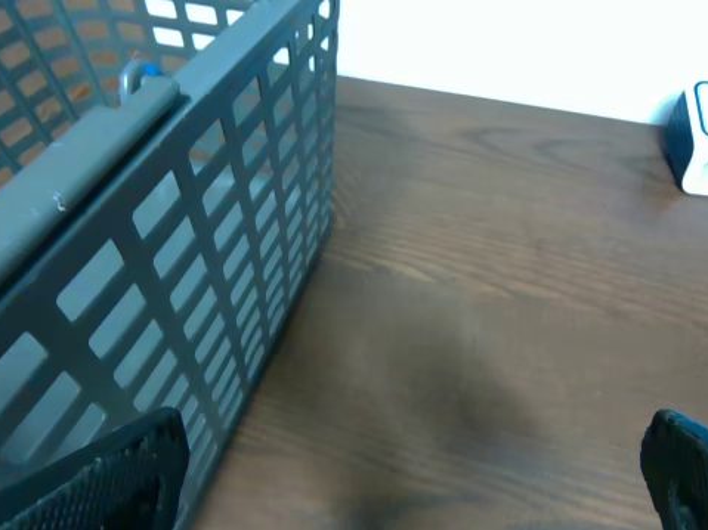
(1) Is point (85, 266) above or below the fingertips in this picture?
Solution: above
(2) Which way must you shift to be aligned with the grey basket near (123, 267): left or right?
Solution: left
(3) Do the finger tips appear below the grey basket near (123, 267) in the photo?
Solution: yes
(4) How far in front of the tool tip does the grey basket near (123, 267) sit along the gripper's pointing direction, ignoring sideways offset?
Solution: 2.7 in
